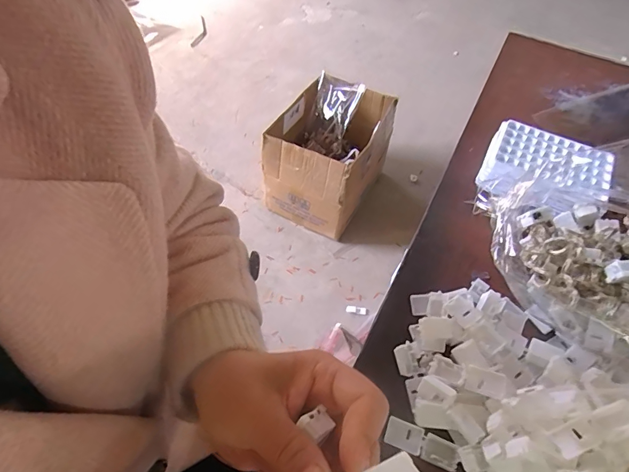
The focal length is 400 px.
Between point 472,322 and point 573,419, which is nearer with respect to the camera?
point 573,419

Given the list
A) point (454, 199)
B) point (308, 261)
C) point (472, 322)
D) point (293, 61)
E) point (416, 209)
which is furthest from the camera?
point (293, 61)

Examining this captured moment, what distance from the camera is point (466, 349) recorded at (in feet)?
1.090

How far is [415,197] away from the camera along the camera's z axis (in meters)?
1.470

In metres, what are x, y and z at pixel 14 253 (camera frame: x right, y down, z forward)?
(-0.131, 0.008, 0.176)

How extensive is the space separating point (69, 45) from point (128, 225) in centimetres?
9.5

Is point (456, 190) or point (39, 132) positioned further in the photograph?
point (456, 190)

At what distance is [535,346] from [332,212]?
85.7 cm

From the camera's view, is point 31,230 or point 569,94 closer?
point 31,230

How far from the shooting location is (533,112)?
56.6cm

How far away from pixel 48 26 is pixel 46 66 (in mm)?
19

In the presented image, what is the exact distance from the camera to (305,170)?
1.134 metres

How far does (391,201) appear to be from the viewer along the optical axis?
1.422 meters

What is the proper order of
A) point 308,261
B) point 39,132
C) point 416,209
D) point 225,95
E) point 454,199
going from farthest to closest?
point 225,95 > point 416,209 > point 308,261 > point 454,199 > point 39,132

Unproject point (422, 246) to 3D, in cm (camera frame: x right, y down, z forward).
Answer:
(11.2, 1.1, 42.0)

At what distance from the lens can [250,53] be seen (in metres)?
1.921

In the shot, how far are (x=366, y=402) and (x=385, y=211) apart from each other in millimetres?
1251

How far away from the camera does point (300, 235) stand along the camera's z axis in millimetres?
1291

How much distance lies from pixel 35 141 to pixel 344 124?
1135mm

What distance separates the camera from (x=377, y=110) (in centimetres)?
129.8

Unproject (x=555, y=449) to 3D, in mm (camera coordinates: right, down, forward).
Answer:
(162, 144, 273)

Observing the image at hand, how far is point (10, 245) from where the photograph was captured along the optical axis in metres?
0.175

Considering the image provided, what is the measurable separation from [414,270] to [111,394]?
0.279 metres
